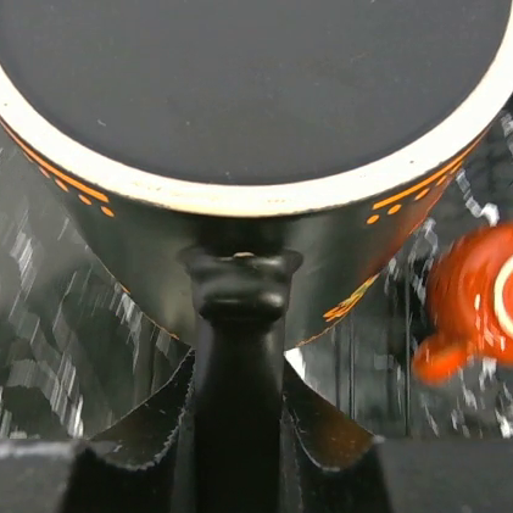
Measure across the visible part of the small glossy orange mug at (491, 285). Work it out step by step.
Actual size ≈ 7.6 cm
Endpoints: (479, 230), (510, 364)
Size in the image = sqrt((510 - 479)^2 + (364 - 230)^2) = 138 px
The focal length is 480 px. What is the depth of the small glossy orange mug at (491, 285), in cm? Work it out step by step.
Distance = focal length * actual size / size in the image = 480 * 7.6 / 138 = 26.4 cm
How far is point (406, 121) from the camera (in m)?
0.074
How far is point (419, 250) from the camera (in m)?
0.337
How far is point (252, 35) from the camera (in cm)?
7.8
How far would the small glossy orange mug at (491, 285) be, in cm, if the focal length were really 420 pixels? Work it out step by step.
Distance = focal length * actual size / size in the image = 420 * 7.6 / 138 = 23.1 cm
